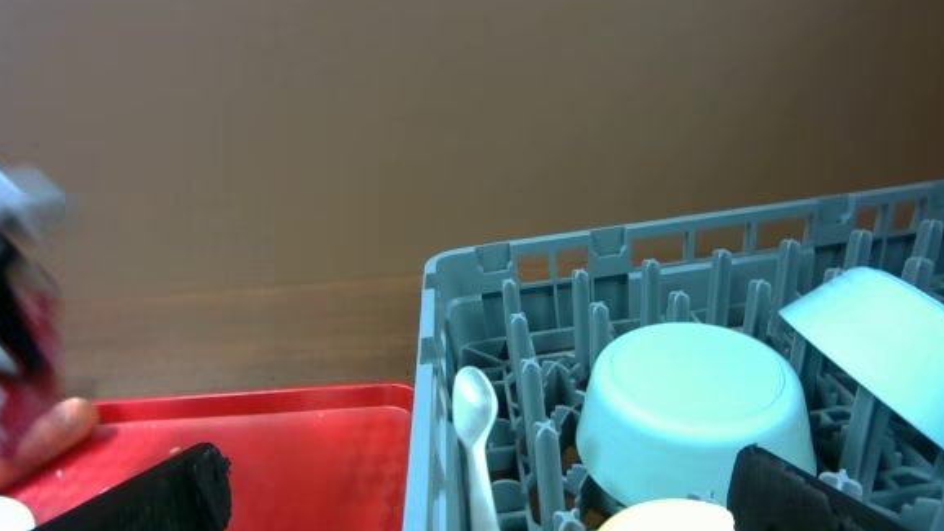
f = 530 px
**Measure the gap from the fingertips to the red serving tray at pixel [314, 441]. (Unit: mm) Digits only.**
335

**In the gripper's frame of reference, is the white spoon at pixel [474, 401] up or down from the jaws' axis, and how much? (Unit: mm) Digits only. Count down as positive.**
134

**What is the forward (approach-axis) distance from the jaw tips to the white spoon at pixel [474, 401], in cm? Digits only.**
19.2

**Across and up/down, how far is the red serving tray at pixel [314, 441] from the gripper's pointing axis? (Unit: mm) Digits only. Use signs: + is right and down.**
-124, 205

